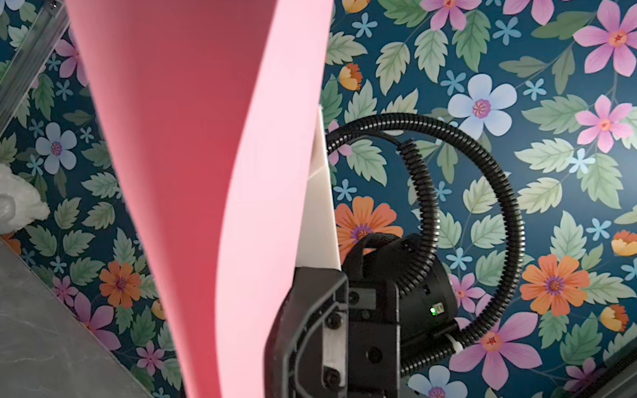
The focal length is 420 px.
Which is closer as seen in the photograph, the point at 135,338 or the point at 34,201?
the point at 34,201

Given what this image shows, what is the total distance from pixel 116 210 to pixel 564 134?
2.331 ft

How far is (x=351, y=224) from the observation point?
0.698 meters

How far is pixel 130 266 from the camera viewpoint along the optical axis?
0.723 meters

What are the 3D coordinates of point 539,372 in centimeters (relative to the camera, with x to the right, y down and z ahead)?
(32.4, 24.9, 69.7)

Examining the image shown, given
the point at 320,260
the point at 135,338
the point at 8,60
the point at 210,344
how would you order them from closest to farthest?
1. the point at 210,344
2. the point at 320,260
3. the point at 8,60
4. the point at 135,338

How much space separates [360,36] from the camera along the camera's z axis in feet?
2.146

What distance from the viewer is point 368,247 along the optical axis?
267 mm

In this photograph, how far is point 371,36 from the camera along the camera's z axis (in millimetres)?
653

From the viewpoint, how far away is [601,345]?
68.7 centimetres

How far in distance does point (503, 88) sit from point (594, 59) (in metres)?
0.109

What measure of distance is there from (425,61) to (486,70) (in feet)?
0.272

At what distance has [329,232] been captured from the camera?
190 mm

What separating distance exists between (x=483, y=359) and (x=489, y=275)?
0.127 m

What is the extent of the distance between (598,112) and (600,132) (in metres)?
0.025

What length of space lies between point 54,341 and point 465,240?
66.1 cm

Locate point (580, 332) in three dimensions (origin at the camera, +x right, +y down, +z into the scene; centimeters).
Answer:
(37.0, 18.5, 68.6)

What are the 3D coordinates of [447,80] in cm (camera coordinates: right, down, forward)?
(17.7, -15.9, 65.5)

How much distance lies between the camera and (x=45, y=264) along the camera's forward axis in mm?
729

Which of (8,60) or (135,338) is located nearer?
(8,60)

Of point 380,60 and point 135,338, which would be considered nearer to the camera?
point 380,60

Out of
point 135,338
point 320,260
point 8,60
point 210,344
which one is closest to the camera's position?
point 210,344

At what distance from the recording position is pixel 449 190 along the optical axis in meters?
0.676
